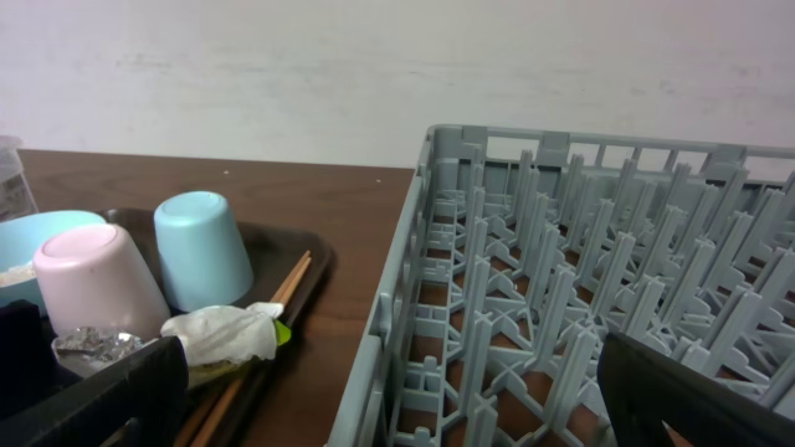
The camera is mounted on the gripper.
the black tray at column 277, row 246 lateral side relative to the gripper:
left
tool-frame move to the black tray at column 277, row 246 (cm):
left 12.4, down 12.8 and forward 30.1
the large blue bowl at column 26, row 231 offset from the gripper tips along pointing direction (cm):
24.1
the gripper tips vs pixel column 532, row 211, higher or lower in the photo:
lower
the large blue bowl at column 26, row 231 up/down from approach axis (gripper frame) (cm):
down 8.2
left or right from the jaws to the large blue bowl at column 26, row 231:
left
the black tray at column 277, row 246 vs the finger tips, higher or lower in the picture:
higher
